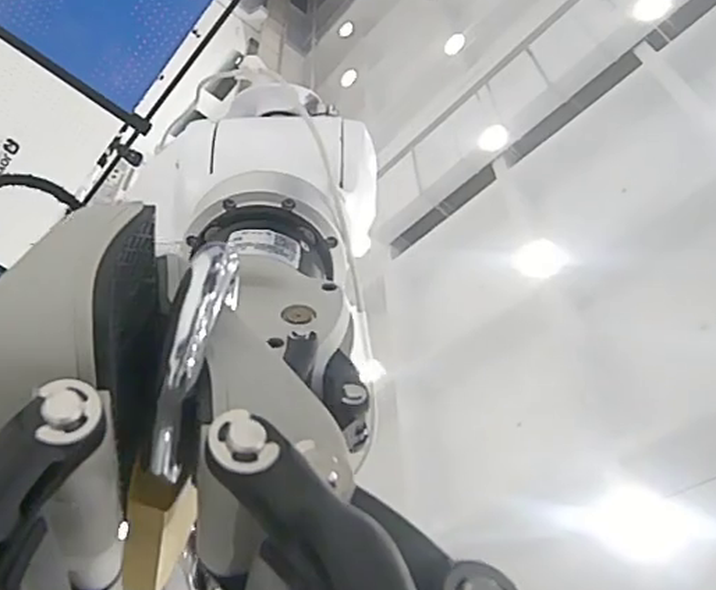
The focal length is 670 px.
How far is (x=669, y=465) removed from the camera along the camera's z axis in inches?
327.00

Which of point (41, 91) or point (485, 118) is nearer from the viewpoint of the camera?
point (41, 91)

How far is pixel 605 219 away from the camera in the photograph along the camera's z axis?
9526mm

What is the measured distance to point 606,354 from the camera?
9.06 meters

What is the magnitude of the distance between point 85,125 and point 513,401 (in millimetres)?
7431

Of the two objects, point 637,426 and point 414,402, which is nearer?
point 637,426

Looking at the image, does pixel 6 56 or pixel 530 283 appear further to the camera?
pixel 530 283

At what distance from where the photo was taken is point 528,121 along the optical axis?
1052.8cm

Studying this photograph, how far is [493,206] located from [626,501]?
4237 millimetres

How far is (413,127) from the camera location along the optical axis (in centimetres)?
1149.8

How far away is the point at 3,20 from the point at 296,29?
1009.3 centimetres

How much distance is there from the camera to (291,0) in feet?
40.70

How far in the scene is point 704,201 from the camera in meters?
8.80

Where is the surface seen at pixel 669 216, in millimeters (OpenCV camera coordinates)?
(3619, -945, 9024)

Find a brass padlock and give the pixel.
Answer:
(155, 535)

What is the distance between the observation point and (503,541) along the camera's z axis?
9148 millimetres

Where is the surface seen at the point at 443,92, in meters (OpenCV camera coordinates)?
(1.334, -3.231, 11.235)

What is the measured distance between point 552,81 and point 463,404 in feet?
15.75
